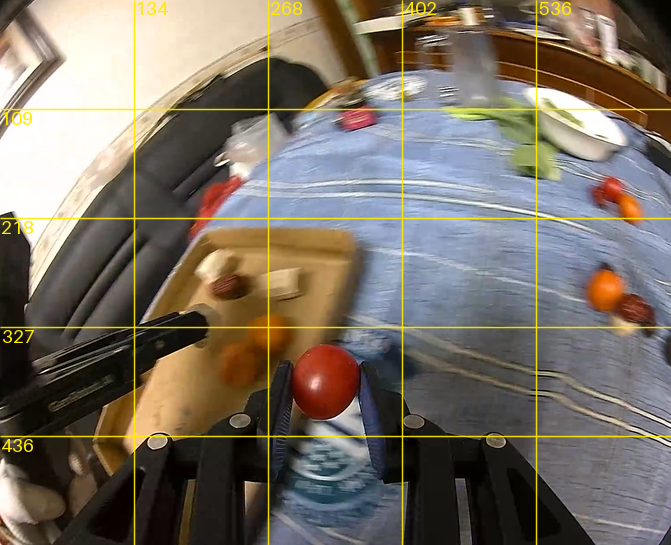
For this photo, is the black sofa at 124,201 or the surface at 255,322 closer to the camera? surface at 255,322
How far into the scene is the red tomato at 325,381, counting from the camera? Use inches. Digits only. 4.0
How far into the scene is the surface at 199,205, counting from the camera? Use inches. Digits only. 38.1
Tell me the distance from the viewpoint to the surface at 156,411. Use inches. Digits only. 8.6
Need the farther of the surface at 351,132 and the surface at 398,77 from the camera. surface at 398,77
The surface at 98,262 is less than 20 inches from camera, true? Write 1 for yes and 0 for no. 0
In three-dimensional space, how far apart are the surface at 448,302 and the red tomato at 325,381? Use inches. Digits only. 5.4
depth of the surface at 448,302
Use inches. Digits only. 8.0
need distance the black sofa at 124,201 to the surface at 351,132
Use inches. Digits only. 37.1
